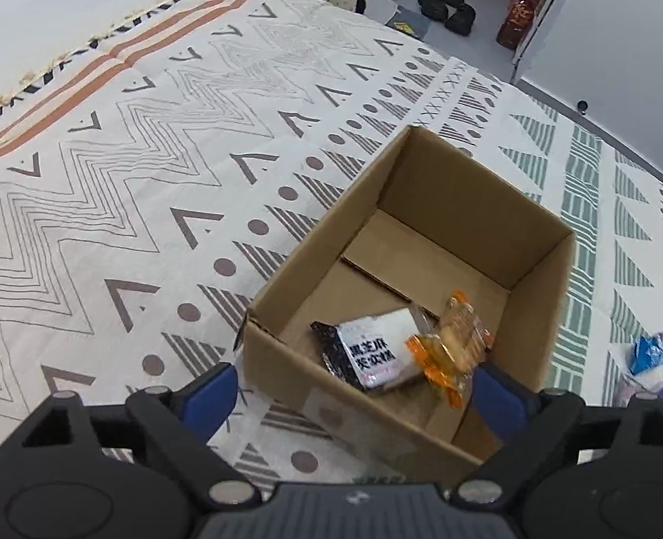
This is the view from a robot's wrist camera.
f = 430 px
Find an open cardboard box and give the pixel. column 542, row 280
distance from camera to point column 307, row 175 in inches? Round it. Leave out the unit. 15
Quick one: the patterned bedspread near column 133, row 171 or point column 288, row 453, which is farther out from the camera? patterned bedspread near column 133, row 171
Who's farther from the camera here, point column 612, row 59 or point column 137, row 223? point column 612, row 59
Locate the orange-wrapped biscuit packet and estimate the distance from the camera (inches). column 451, row 343, 10 inches
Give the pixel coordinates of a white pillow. Can't see any white pillow.
